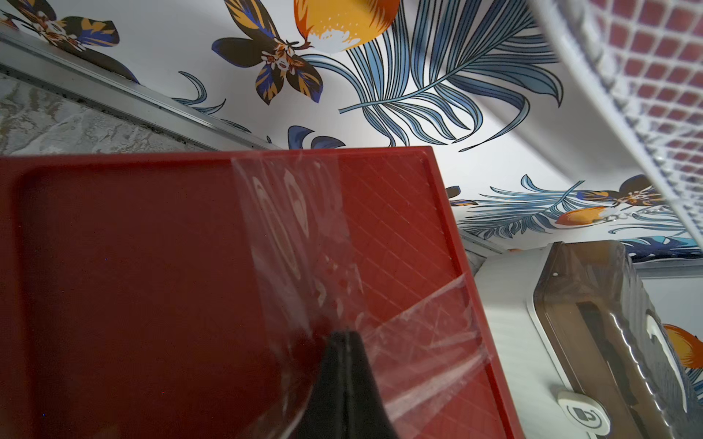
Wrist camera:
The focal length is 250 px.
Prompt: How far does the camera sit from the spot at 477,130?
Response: About 28.8 centimeters.

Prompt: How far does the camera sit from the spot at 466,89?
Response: About 24.1 centimeters.

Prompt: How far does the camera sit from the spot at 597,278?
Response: About 33.6 centimeters.

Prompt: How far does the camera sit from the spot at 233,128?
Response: About 31.0 centimeters.

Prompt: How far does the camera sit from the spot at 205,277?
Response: About 8.9 centimeters.

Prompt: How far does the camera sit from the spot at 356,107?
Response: About 28.0 centimeters.

